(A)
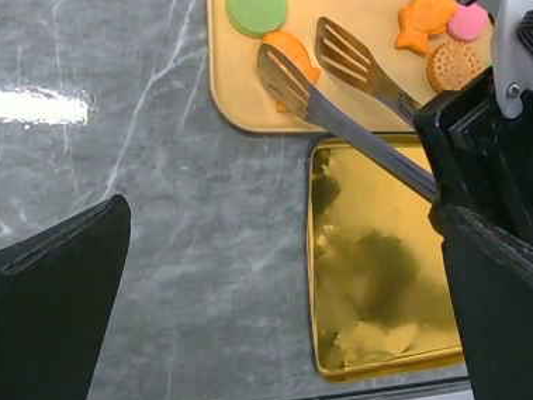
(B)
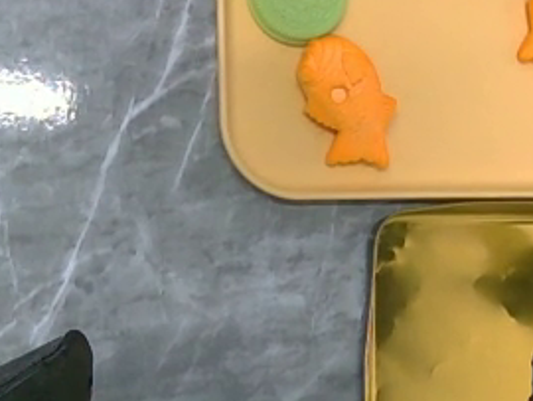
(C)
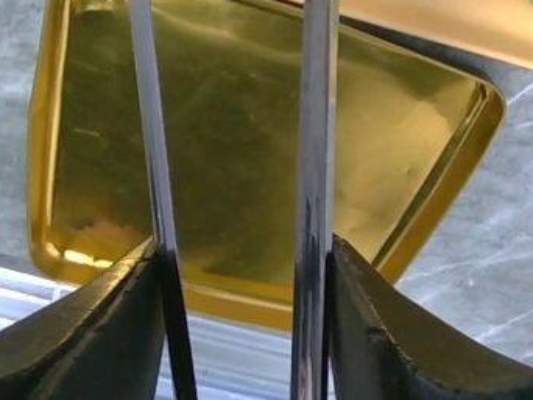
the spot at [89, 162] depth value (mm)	274
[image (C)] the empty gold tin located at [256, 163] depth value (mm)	272
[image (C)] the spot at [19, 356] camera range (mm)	78
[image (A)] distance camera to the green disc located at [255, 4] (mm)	382
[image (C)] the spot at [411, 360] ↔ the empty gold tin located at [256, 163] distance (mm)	201
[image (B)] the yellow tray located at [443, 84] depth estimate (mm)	375
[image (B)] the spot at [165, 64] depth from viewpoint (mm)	346
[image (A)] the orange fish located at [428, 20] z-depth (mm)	420
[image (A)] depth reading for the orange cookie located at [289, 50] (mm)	381
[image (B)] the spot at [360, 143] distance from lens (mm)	354
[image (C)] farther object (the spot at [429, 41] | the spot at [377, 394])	spot at [429, 41]
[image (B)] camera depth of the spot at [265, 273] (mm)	354
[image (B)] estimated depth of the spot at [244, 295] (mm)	352
